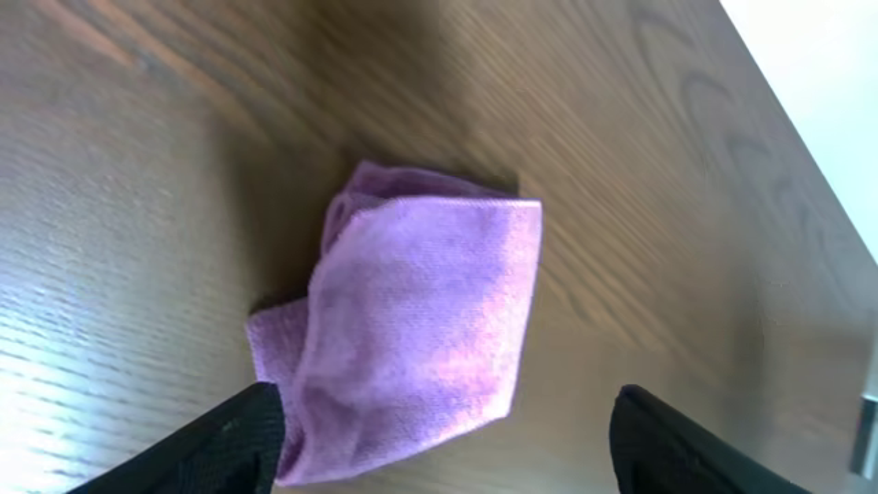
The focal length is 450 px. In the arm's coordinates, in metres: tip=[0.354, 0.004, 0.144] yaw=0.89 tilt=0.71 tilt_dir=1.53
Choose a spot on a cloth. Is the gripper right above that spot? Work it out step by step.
Cloth: pixel (388, 351)
Where the gripper would land: (273, 305)
Error right in the picture: about 0.050 m
Error up in the picture: about -0.025 m
Picture right, in the arm's axes = (cos(yaw), sin(yaw)) = (cos(0.89), sin(0.89)) = (0.629, 0.777)
Picture up, in the arm's axes = (-sin(yaw), cos(yaw)) = (-0.777, 0.629)
Move = error right * picture right + error up * picture up = 0.050 * (0.629, 0.777) + (-0.025) * (-0.777, 0.629) = (0.051, 0.023) m
New position = tip + move = (0.354, 0.004) + (0.051, 0.023) = (0.405, 0.027) m
Length of the move = sqrt(0.051^2 + 0.023^2) = 0.056 m
Lined up (within 0.02 m)? 0.056 >= 0.02, so no
